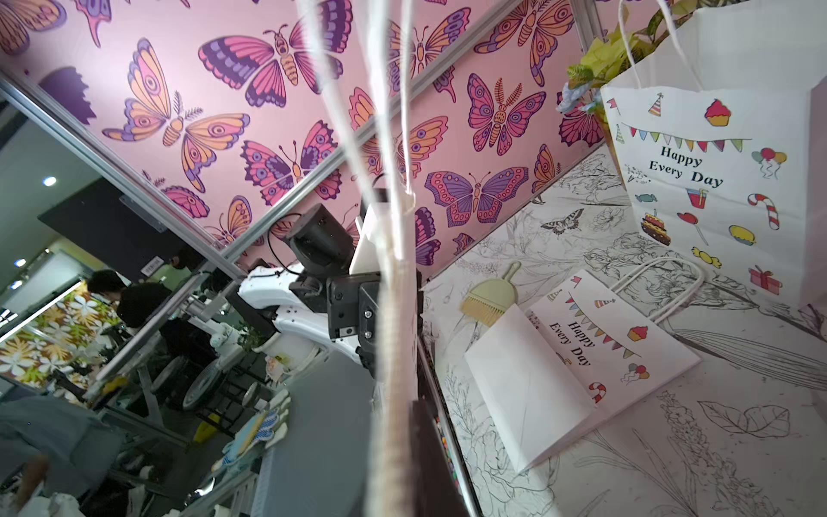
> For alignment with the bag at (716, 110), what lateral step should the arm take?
Right 29.6 cm
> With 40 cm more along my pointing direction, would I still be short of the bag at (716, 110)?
No
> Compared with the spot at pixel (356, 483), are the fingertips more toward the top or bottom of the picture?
Top
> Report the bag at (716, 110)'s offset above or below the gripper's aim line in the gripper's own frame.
Up 7.8 cm
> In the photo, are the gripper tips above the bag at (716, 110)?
No
